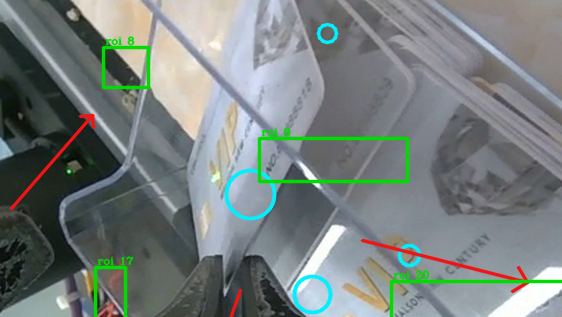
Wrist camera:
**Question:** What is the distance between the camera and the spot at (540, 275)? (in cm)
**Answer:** Approximately 11.4 centimetres.

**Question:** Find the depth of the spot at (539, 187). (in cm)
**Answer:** Approximately 10.7 centimetres.

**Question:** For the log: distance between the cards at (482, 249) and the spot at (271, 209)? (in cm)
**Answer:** Approximately 5.2 centimetres.

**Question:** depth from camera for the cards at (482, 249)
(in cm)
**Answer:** Approximately 12.0 centimetres.

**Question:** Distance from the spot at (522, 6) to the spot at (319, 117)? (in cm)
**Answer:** Approximately 4.5 centimetres.

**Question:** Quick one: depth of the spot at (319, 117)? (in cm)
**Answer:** Approximately 12.9 centimetres.

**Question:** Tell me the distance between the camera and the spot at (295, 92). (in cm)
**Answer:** Approximately 12.8 centimetres.

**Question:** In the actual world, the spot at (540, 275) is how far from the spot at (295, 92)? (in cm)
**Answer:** Approximately 6.0 centimetres.

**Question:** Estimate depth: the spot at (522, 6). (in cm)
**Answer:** Approximately 12.0 centimetres.

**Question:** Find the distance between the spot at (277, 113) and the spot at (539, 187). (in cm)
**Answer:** Approximately 5.5 centimetres.

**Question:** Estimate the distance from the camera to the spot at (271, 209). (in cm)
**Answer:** Approximately 15.0 centimetres.

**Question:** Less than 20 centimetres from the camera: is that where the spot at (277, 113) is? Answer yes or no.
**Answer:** Yes.

